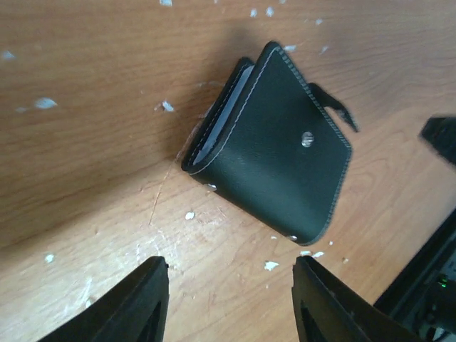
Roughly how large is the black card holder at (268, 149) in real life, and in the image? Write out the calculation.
Physical size ≈ 8.1 cm
Edge pixels: (243, 208), (319, 86)
Size in the image = √((319 - 243)² + (208 - 86)²) = 144 px
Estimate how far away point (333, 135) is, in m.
0.175
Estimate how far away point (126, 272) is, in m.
0.129
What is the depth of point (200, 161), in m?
0.126
